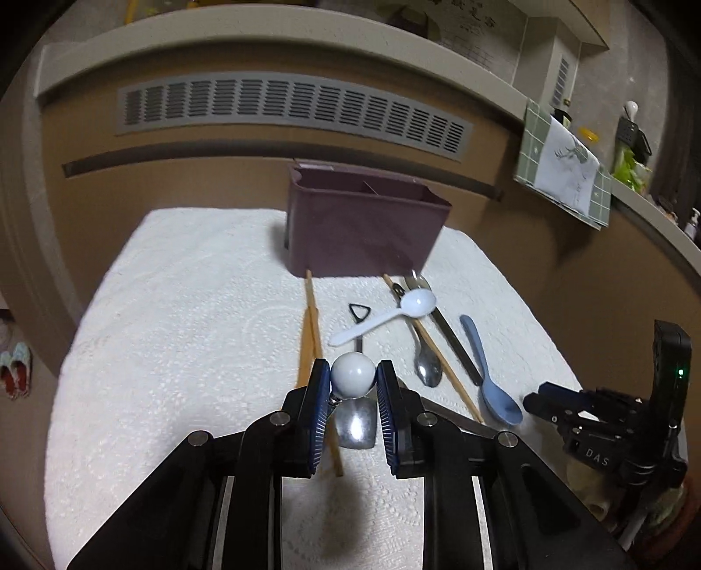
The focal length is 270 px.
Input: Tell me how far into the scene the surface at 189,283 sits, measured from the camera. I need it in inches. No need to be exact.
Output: 10in
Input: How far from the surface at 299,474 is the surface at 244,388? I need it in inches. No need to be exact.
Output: 6in
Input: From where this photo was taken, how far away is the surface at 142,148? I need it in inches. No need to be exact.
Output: 11in
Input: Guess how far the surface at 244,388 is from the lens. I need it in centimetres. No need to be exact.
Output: 19cm
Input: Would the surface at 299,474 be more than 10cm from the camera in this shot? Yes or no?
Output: No
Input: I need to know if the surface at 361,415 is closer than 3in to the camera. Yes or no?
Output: No
